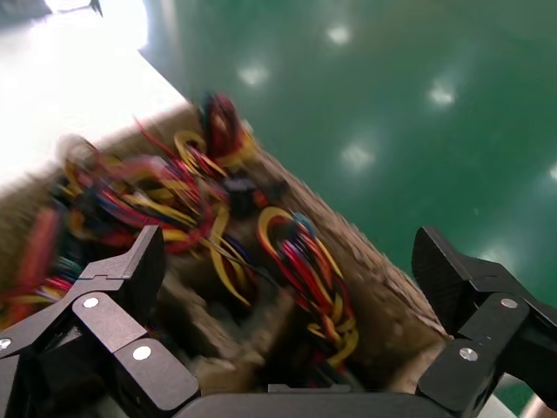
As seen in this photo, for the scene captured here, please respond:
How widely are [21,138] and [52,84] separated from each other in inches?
5.81

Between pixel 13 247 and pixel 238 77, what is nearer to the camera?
pixel 13 247

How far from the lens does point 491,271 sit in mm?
117

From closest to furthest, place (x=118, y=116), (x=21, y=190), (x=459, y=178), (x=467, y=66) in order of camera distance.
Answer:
1. (x=21, y=190)
2. (x=118, y=116)
3. (x=459, y=178)
4. (x=467, y=66)

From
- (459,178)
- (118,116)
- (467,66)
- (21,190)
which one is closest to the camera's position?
(21,190)

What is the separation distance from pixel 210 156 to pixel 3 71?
70.0cm

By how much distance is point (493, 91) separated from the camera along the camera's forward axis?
184.2 cm

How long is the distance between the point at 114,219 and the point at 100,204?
13 mm

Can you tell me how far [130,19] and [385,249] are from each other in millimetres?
1853

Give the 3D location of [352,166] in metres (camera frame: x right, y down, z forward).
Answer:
(0.295, -0.168, 1.533)

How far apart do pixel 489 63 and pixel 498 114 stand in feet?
1.312

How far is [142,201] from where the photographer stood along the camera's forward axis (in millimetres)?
231

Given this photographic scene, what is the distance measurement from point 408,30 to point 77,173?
7.470 ft

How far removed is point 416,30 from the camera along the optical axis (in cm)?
211.9

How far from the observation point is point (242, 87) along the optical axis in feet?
5.865

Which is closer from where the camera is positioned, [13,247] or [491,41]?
[13,247]

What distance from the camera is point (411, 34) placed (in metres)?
2.094

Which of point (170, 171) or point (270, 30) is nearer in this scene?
point (170, 171)

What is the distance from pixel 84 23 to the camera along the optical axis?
2.676 feet

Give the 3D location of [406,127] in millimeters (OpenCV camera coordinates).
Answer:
(552, -353, 1675)

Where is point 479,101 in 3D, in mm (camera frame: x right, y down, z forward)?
(931, -500, 1798)

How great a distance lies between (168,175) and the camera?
241 millimetres

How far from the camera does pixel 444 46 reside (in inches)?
80.42
